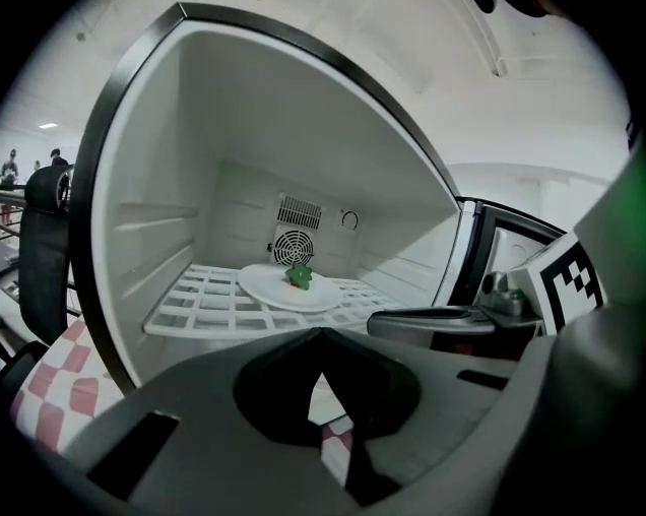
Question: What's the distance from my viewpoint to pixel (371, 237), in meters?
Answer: 0.351 meters, roughly.

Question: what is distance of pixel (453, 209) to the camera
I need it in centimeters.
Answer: 19.7 centimeters or so.

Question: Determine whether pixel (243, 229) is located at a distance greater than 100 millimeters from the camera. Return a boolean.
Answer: true

